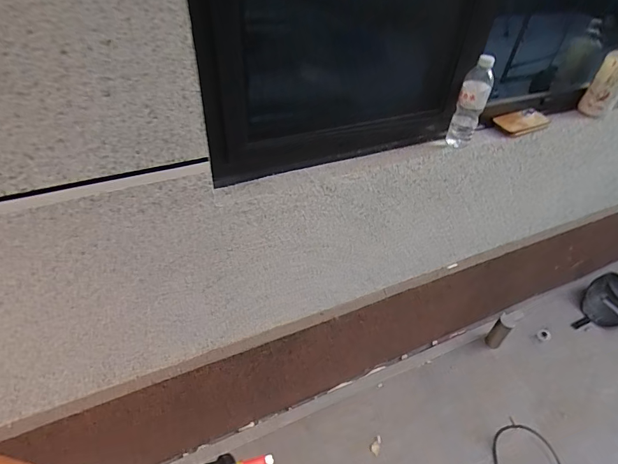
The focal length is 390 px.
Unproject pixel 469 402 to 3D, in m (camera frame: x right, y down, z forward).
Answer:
(0.619, 0.656, 1.488)

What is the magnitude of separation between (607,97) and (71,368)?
1595mm

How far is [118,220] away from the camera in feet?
2.288

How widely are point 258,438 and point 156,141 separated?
114.3 cm

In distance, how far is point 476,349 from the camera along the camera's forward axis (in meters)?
1.669

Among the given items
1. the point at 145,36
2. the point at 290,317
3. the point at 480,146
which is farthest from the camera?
the point at 290,317

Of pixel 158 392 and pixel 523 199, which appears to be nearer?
pixel 158 392

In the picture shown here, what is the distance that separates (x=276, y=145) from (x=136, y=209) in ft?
1.035

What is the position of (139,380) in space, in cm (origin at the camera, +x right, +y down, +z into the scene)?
(-44.2, 38.7, 101.1)

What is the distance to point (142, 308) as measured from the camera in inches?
34.16

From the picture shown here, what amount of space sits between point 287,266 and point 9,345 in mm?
600

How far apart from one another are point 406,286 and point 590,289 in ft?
3.861

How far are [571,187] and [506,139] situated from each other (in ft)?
1.704

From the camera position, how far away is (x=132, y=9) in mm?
496

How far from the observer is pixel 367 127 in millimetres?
875

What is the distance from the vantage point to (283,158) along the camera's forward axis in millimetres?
866

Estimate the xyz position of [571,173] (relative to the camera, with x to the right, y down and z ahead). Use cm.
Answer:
(89.5, -19.9, 132.0)

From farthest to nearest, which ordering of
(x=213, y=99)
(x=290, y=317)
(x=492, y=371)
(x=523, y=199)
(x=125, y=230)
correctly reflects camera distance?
(x=492, y=371), (x=523, y=199), (x=290, y=317), (x=213, y=99), (x=125, y=230)

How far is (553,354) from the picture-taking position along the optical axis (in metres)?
1.658

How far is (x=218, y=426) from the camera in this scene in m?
1.321

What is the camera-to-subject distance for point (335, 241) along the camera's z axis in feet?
3.320

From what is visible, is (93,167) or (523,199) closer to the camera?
(93,167)

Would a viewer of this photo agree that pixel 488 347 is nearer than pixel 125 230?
No
